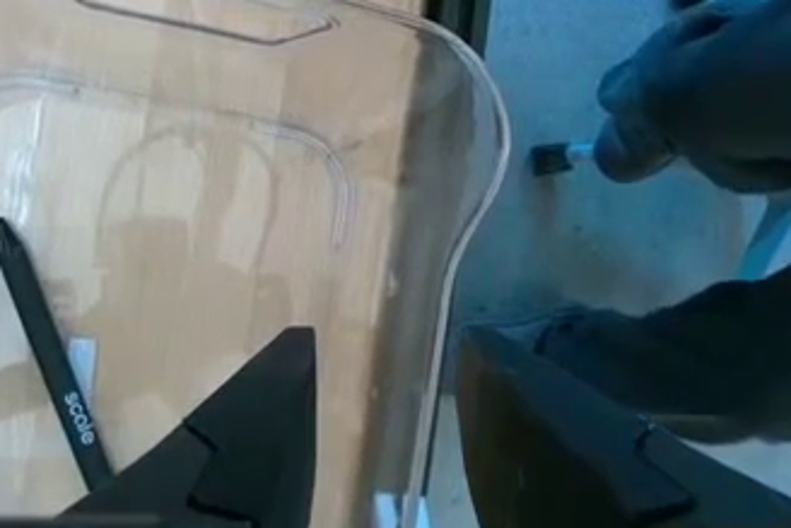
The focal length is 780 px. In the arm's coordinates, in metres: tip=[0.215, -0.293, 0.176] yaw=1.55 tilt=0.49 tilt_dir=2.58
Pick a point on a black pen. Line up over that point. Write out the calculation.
Black pen: pixel (44, 338)
Spot straight below the gripper: (208, 324)
Offset right in the picture ~ -0.057 m
Offset up in the picture ~ -0.003 m
Picture right, in the arm's axes = (cos(yaw), sin(yaw)) = (cos(1.55), sin(1.55)) = (0.021, 1.000)
Picture up, in the arm's axes = (-sin(yaw), cos(yaw)) = (-1.000, 0.021)
Move = offset right * picture right + offset up * picture up = -0.057 * (0.021, 1.000) + (-0.003) * (-1.000, 0.021) = (0.002, -0.057) m
New position = tip + move = (0.215, -0.293) + (0.002, -0.057) = (0.217, -0.350) m
Length of the move = sqrt(0.002**2 + (-0.057)**2) = 0.057 m
Lined up to begin with (within 0.02 m)? 0.057 >= 0.02, so no
